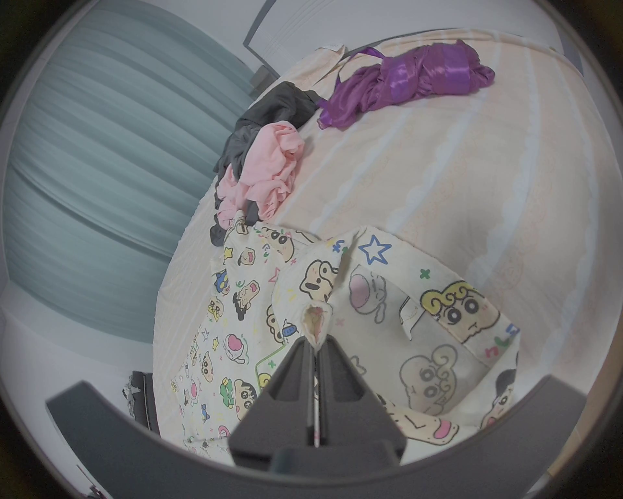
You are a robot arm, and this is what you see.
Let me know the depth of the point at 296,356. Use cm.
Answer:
The point at 296,356 sits about 7.1 cm away.
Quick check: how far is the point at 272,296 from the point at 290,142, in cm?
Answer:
Close to 23.2 cm.
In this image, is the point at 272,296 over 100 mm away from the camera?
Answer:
Yes
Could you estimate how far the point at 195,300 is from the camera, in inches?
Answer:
Around 15.0 in.
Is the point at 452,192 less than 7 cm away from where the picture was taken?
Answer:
No
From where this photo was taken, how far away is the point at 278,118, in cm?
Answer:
It's about 32.0 cm away.
